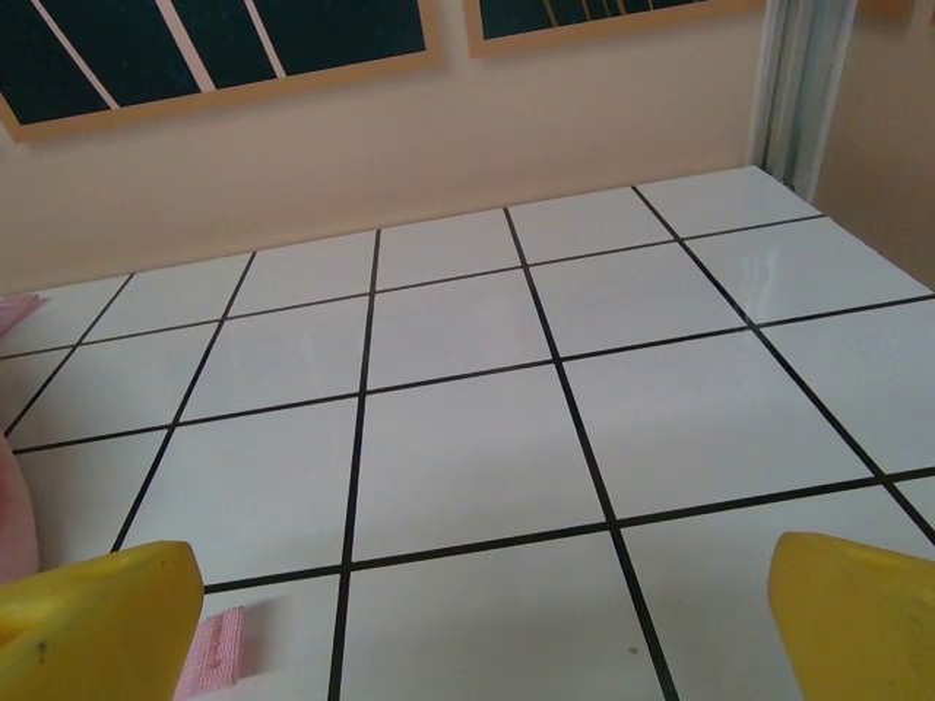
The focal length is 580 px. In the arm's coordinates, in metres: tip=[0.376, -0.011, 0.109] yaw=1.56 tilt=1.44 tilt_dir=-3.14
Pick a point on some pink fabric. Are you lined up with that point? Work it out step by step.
Pink fabric: pixel (212, 665)
Where the gripper would land if lowered straight down: below the image
Gap right in the image ~ -0.103 m
Gap up in the image ~ 0.042 m
Image right, in the arm's axes = (cos(yaw), sin(yaw)) = (cos(1.56), sin(1.56)) = (0.011, 1.000)
Image up, in the arm's axes = (-sin(yaw), cos(yaw)) = (-1.000, 0.011)
Move = gap right * image right + gap up * image up = -0.103 * (0.011, 1.000) + 0.042 * (-1.000, 0.011) = (-0.043, -0.103) m
New position = tip + move = (0.376, -0.011) + (-0.043, -0.103) = (0.333, -0.114) m
Distance to move = sqrt((-0.043)**2 + (-0.103)**2) = 0.112 m
Lined up (within 0.02 m)? 0.112 >= 0.02, so no
